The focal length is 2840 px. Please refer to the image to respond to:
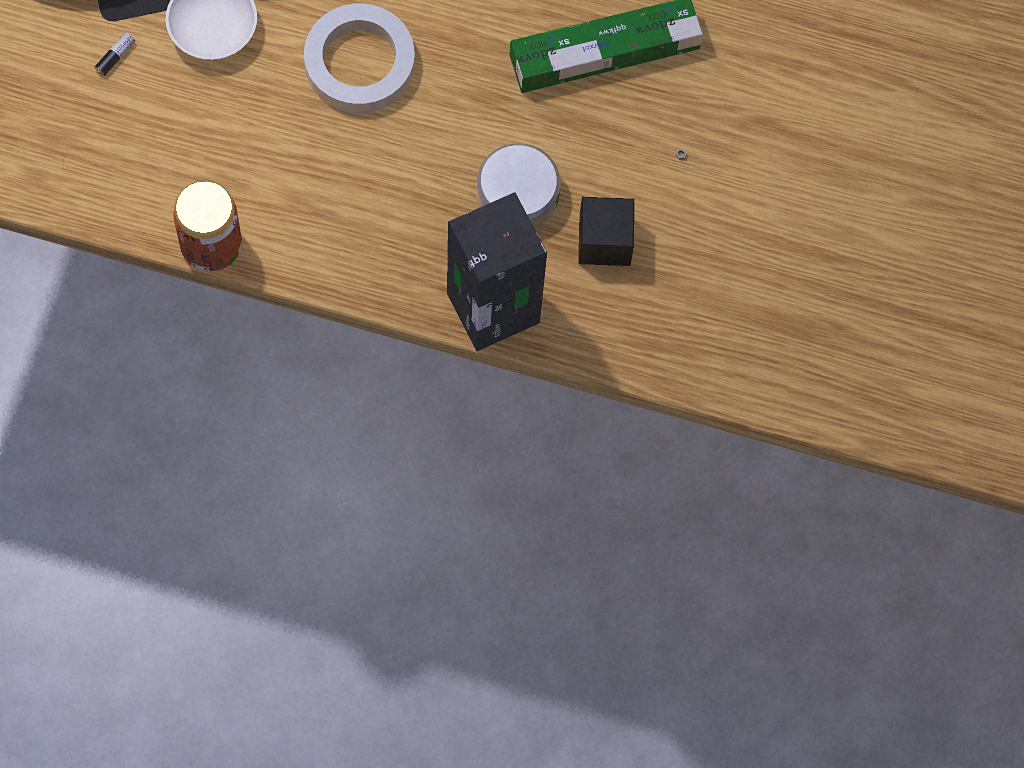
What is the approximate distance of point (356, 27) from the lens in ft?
9.73

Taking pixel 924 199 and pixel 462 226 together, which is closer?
pixel 462 226

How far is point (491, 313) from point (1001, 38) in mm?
647

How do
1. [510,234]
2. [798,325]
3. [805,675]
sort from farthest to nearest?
[805,675], [798,325], [510,234]

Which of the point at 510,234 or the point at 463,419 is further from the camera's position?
the point at 463,419

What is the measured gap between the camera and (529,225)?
8.847 ft

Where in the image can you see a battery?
(114, 54)

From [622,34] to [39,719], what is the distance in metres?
1.09

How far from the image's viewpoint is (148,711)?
335.0 cm

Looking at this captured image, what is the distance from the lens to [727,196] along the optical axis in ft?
9.59

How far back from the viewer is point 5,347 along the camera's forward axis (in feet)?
11.46

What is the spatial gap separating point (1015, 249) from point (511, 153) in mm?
525

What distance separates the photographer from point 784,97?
9.714 feet

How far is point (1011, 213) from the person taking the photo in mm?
2925

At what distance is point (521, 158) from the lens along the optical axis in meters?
2.89

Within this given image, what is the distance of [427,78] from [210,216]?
1.004ft

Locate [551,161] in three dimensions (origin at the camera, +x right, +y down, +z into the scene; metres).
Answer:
(0.040, -0.226, 2.893)

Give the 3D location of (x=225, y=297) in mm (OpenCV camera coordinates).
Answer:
(-355, -107, 3522)
